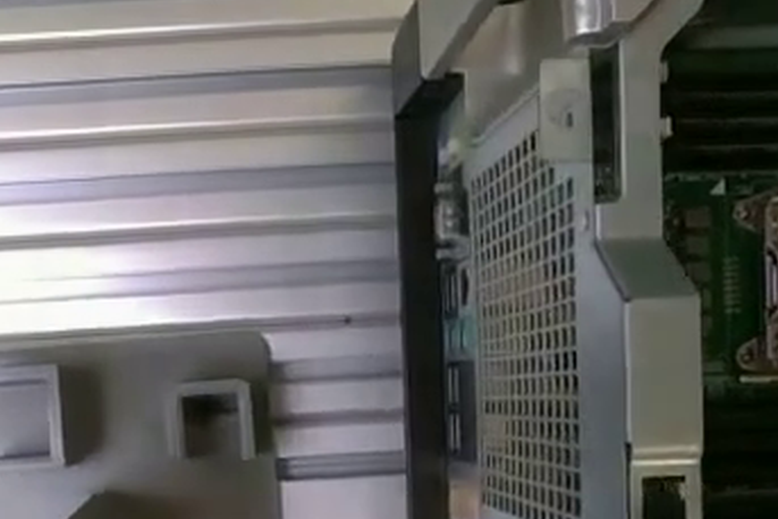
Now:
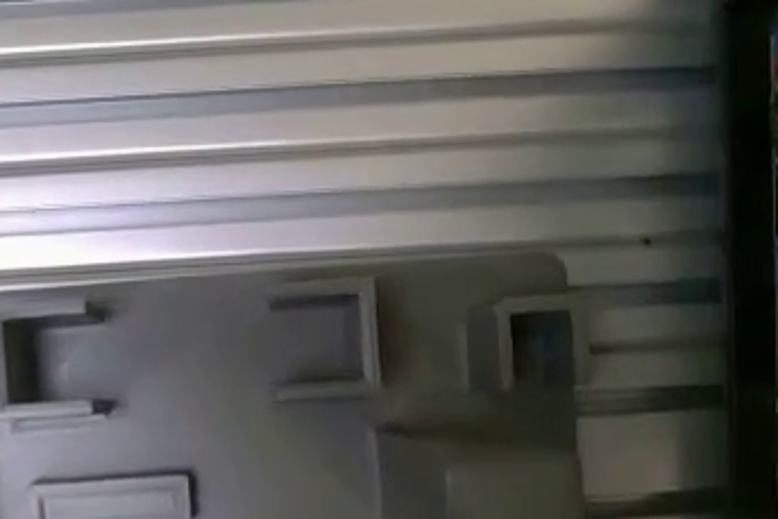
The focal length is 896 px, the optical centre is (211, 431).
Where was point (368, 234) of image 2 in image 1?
[87, 316]
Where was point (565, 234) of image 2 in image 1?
[271, 314]
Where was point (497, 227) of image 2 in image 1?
[205, 309]
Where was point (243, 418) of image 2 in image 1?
out of view
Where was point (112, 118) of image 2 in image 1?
out of view
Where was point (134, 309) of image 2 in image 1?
out of view
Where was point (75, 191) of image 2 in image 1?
out of view
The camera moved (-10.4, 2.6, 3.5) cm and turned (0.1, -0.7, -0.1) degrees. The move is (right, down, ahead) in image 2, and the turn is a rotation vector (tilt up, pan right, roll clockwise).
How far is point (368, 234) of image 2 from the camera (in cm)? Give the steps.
Same point in image 1: (87, 316)
Lens distortion: small
Corrected for the turn = (87, 316) rotated by (-0.1, 0.7, 0.1) degrees = (98, 318)
Disparity in x = 98 - 368 = -270 px
Pixels from centre = 98 - 211 = -113 px
Depth = (focal length * move right - pixels from centre * move ahead) / disparity = (896 * (-10.4) - (-113) * 3.5) / (-270) = (-9318.4 - (-395.5)) / (-270) = -8922.9 / (-270) = 33.0 cm
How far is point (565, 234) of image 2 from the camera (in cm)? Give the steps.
Same point in image 1: (271, 314)
Lens distortion: small
Corrected for the turn = (271, 314) rotated by (-0.1, 0.7, 0.1) degrees = (282, 316)
Disparity in x = 282 - 565 = -283 px
Pixels from centre = 282 - 211 = 71 px
Depth = (focal length * move right - pixels from centre * move ahead) / disparity = (896 * (-10.4) - 71 * 3.5) / (-283) = (-9318.4 - 248.5) / (-283) = -9566.9 / (-283) = 33.8 cm
